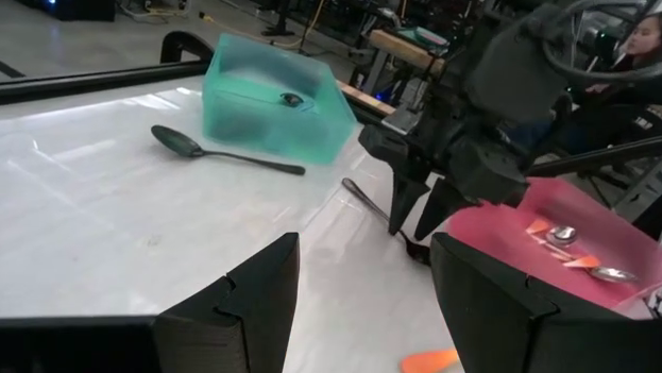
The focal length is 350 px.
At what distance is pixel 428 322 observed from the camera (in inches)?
11.46

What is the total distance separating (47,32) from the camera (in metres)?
2.329

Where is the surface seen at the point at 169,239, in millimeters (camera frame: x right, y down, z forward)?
(-128, 42, 271)

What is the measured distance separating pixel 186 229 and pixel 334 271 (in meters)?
0.130

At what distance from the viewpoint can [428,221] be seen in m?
0.364

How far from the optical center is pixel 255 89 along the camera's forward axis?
22.72 inches

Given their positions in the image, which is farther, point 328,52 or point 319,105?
point 328,52

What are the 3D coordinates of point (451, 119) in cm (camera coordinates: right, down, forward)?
(11.0, -6.1, 31.3)

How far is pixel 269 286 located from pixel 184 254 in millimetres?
219

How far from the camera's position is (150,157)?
1.130ft

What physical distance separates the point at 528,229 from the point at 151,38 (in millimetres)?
3213

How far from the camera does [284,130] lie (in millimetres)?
415

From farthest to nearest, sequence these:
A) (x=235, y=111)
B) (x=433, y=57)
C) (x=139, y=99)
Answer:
(x=433, y=57) → (x=139, y=99) → (x=235, y=111)

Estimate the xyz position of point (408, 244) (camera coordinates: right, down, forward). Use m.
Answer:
(0.082, 0.062, 0.365)

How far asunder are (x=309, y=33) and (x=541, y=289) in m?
4.686

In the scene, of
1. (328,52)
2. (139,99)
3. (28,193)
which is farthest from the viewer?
(328,52)

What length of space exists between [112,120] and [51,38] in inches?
104.60

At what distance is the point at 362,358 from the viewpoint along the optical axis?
24.3 centimetres

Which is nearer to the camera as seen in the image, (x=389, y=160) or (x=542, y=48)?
(x=542, y=48)

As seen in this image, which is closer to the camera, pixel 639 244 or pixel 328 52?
pixel 639 244

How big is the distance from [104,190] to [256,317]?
287 mm

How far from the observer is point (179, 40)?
1.861 feet

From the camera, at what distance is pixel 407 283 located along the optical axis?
32.4 cm
